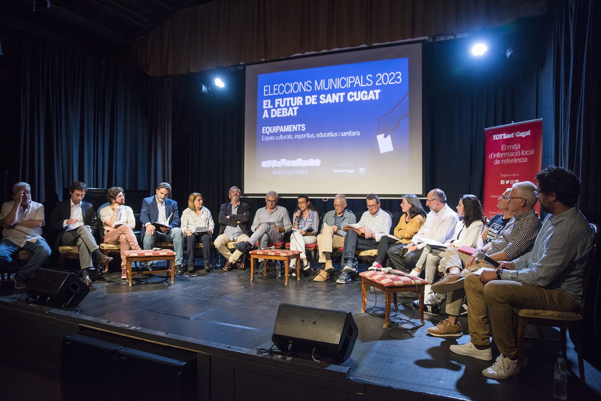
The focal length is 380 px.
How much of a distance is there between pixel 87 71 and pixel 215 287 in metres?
4.22

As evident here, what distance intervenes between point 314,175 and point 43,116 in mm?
3979

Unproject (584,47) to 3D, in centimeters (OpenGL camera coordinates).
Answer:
(220, 118, -291)

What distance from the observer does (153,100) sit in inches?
281

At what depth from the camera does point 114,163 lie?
6.41m

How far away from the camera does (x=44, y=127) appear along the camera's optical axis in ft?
17.8

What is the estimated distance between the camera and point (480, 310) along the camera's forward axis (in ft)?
7.70

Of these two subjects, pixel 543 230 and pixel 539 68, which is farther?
pixel 539 68

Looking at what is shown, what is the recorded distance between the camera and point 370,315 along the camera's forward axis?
3.23 metres

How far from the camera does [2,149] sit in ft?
16.8

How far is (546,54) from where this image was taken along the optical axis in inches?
171

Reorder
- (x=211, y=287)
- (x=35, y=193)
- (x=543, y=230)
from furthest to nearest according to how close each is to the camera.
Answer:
1. (x=35, y=193)
2. (x=211, y=287)
3. (x=543, y=230)

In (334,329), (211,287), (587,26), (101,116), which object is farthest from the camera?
(101,116)

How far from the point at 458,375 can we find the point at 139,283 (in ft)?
11.9

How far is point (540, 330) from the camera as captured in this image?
105 inches

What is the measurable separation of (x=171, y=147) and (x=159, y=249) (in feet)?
10.2

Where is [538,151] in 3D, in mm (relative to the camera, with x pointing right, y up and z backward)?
(2617, 538, -4125)

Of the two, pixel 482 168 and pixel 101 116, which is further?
pixel 101 116

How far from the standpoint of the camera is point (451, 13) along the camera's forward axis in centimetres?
468

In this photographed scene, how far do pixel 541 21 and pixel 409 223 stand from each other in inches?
114

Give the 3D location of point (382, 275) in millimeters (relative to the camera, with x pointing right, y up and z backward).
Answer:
(682, -623, -3105)

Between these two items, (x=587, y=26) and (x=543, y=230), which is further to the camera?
(x=587, y=26)

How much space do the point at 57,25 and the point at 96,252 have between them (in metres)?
3.76
